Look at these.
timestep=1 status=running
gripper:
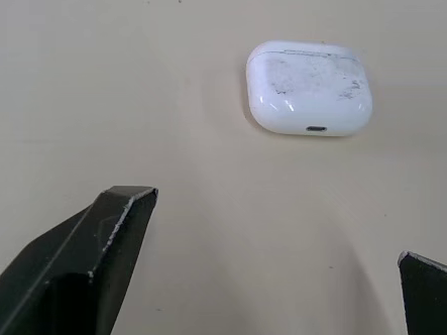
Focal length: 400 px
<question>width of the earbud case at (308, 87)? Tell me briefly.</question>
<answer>About 4.6 centimetres across.</answer>
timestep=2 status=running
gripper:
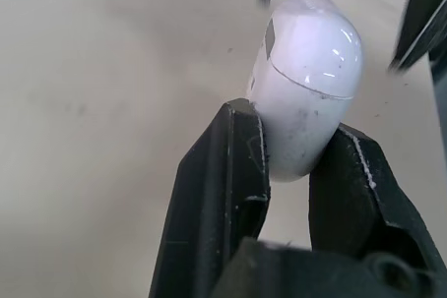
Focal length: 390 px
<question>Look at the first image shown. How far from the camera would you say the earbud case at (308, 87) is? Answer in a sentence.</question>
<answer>I'd say 13.9 centimetres.</answer>
